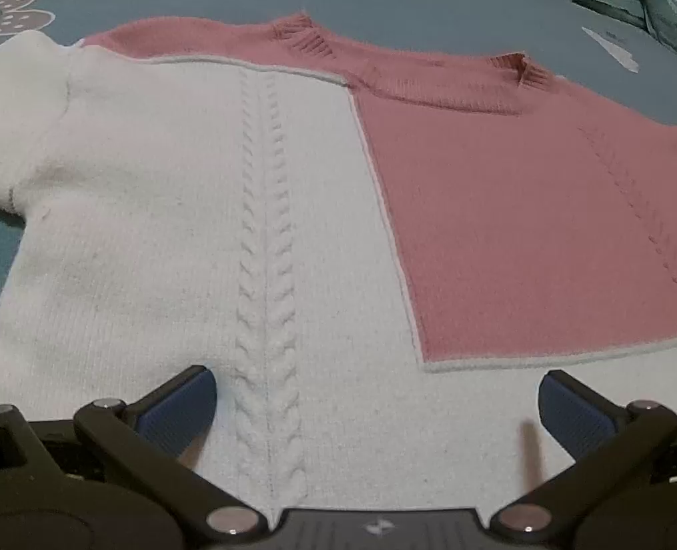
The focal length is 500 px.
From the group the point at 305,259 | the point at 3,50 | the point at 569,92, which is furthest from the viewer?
the point at 569,92

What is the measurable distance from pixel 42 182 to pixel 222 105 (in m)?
0.110

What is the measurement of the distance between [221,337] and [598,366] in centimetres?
14.8

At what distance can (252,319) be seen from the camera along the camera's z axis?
170 mm

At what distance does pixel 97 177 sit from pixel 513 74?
0.329 metres

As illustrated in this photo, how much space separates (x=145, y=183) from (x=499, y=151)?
20.1 centimetres

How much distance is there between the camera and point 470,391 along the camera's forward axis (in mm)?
166

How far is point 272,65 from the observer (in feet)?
0.962

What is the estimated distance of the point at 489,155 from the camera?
27.7 cm

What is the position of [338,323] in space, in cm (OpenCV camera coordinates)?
(0.0, 1.7, 17.6)

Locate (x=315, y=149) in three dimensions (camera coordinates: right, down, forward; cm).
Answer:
(-1.2, -6.3, 24.5)

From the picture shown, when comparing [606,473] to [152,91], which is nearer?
[606,473]

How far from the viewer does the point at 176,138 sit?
0.729ft

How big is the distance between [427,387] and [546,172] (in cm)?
18.0

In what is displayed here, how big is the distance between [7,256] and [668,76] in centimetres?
79.6

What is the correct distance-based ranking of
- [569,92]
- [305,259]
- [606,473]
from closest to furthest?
[606,473] → [305,259] → [569,92]

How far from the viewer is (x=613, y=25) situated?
71.8 cm

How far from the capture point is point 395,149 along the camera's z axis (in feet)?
0.852

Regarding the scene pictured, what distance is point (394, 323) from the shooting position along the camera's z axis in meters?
0.180

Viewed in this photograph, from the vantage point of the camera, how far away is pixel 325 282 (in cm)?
18.8

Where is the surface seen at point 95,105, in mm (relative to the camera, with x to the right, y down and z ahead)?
(-124, -83, 220)

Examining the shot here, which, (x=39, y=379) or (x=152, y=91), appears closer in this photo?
(x=39, y=379)

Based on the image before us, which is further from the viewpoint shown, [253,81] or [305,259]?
[253,81]
